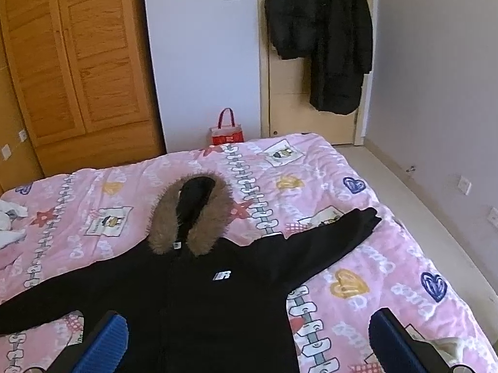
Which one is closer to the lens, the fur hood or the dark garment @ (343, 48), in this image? The fur hood
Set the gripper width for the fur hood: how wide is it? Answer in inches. 11.0 inches
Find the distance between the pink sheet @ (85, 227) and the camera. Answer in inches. 44.8 inches
